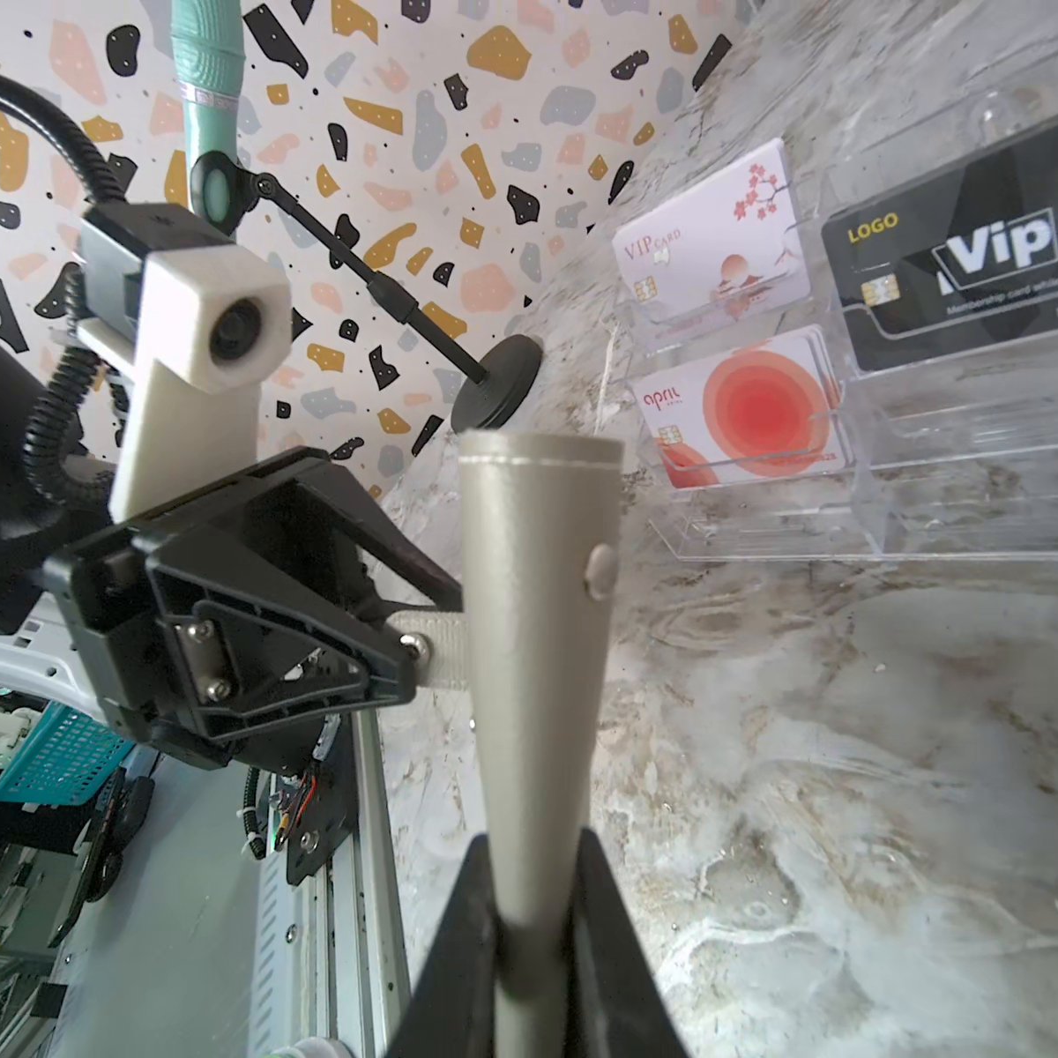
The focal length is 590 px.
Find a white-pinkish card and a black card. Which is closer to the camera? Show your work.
White-pinkish card: at (737, 416), depth ≈ 25.8 cm
Black card: at (1054, 233), depth ≈ 17.3 cm
Depths: 17.3 < 25.8
Closer: black card
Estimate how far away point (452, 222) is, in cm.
64.6
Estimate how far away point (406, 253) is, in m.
0.646
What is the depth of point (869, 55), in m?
0.414
